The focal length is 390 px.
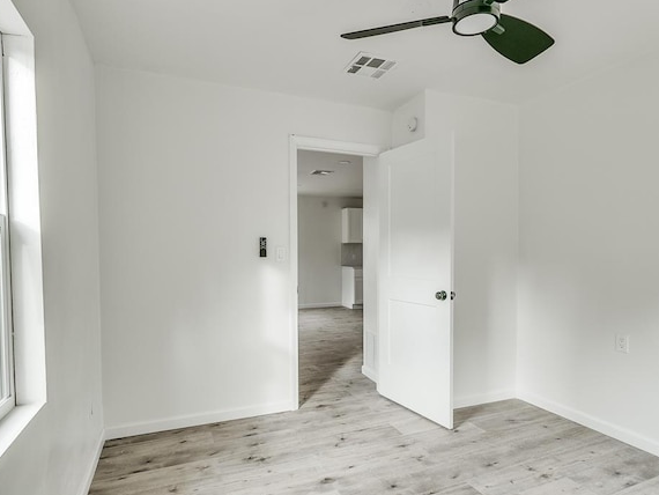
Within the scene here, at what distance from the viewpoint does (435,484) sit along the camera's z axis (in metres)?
2.14

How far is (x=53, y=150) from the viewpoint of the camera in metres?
1.64

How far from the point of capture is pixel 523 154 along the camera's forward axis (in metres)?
3.37

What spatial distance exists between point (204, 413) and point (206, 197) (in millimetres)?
1601

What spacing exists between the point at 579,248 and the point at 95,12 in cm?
343

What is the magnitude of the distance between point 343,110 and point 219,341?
214 centimetres

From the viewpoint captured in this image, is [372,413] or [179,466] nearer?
[179,466]

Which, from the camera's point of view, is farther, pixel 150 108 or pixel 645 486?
pixel 150 108

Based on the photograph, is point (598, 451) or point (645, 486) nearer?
point (645, 486)

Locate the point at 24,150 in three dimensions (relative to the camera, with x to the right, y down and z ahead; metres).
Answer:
(-1.06, -0.33, 1.39)

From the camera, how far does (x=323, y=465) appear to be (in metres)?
2.33

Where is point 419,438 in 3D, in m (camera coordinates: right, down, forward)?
(0.61, 1.31, 2.66)

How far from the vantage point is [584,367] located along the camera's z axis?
2.86m

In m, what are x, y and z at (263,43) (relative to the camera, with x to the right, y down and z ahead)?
(-0.40, -1.23, 2.40)

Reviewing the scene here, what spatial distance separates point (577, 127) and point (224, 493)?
11.1 ft

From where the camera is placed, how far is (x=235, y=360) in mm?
2994

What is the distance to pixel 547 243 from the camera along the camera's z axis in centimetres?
316

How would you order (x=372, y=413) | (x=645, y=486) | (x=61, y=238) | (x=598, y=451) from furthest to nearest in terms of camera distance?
(x=372, y=413), (x=598, y=451), (x=645, y=486), (x=61, y=238)

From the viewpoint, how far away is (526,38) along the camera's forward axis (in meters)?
1.66

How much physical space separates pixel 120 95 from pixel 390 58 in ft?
6.04

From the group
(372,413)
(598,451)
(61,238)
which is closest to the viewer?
(61,238)

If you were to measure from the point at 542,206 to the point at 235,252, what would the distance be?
8.19 feet

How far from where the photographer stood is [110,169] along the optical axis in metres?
2.70
